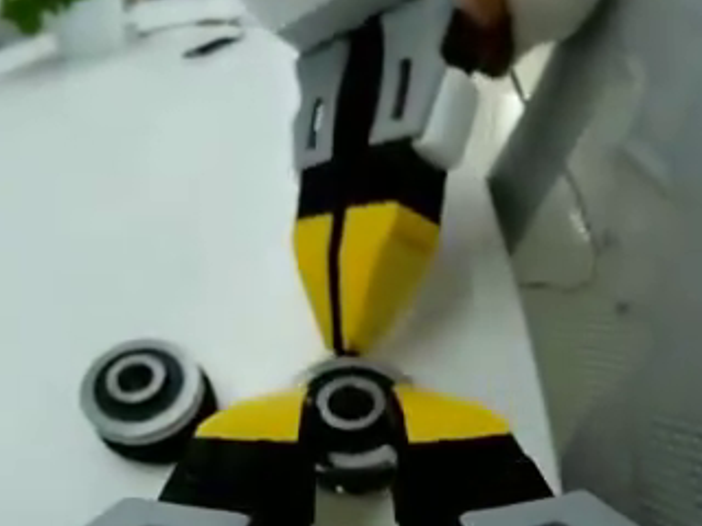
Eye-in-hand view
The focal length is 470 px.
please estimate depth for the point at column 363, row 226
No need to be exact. 15 centimetres
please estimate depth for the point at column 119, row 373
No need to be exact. 14 centimetres
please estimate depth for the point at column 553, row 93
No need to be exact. 24 centimetres
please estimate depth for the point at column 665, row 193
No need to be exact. 16 centimetres
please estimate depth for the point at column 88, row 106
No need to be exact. 42 centimetres
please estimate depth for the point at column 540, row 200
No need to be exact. 24 centimetres
